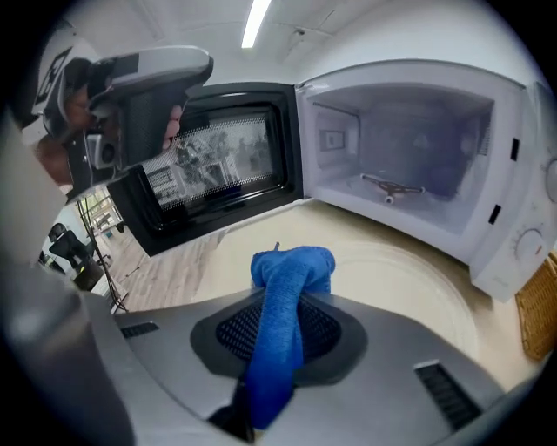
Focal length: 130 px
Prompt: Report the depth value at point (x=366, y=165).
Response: It's roughly 38.2 cm from the lens.

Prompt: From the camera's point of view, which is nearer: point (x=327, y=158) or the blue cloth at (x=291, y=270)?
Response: Should be the blue cloth at (x=291, y=270).

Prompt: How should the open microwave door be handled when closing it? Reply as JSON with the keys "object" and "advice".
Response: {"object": "microwave door", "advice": "Check that nothing is in its path, then swing it shut gently on its hinge."}

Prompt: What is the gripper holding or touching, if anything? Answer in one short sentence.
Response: It appears to be holding a blue cloth.

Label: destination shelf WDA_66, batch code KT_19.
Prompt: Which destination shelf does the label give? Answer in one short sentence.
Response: The destination shelf is WDA_66.

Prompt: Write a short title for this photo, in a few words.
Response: Open microwave seen from a gripper

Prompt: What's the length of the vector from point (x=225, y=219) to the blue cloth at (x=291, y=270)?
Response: I'd say 18.5 cm.

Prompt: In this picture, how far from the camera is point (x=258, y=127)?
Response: I'd estimate 20.0 cm.

